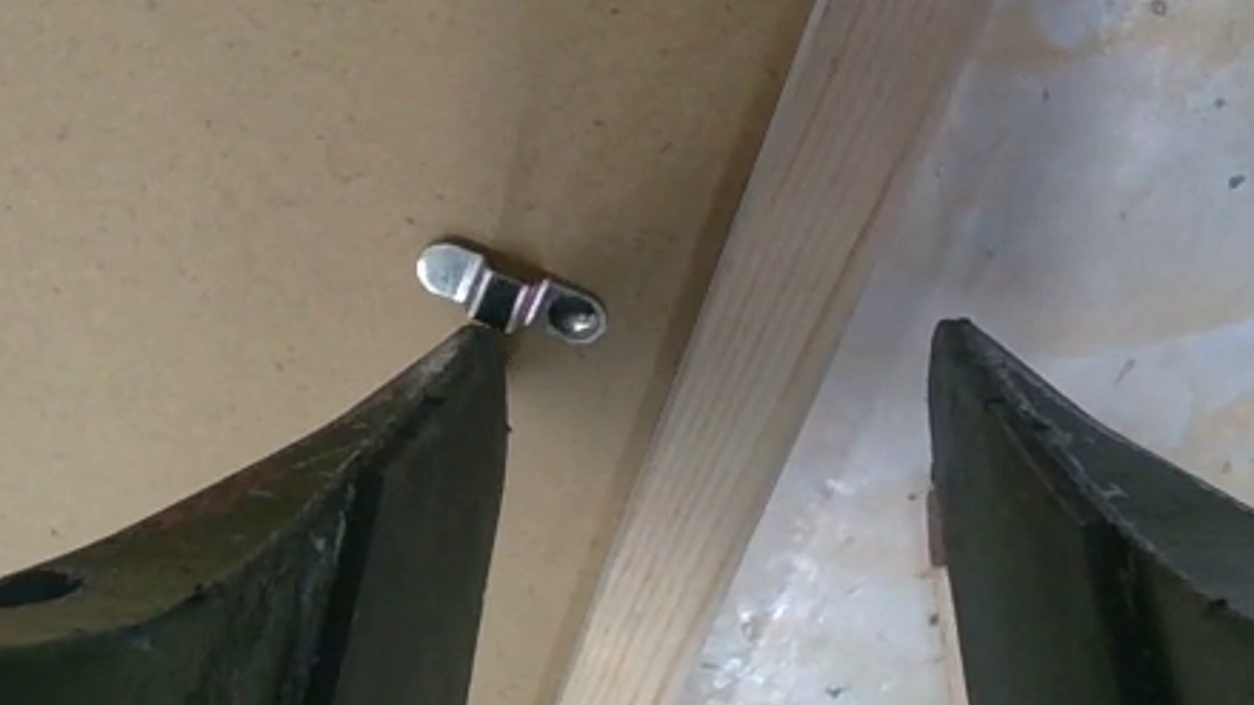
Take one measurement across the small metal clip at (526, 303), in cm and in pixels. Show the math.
Real size ≈ 2.3 cm
Opposite edges: (419, 263), (603, 332)
Size in pixels = √((603 − 419)² + (332 − 263)²) = 197 px
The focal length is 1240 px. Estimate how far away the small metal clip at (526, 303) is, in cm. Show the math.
Distance from the camera = focal length × real size / size in pixels = 1240 × 2.3 / 197 = 14.5 cm
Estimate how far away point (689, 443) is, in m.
0.151
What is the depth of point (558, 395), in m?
0.154
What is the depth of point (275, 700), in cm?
7.2
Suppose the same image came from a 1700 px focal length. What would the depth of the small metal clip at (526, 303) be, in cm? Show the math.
Distance from the camera = focal length × real size / size in pixels = 1700 × 2.3 / 197 = 19.8 cm
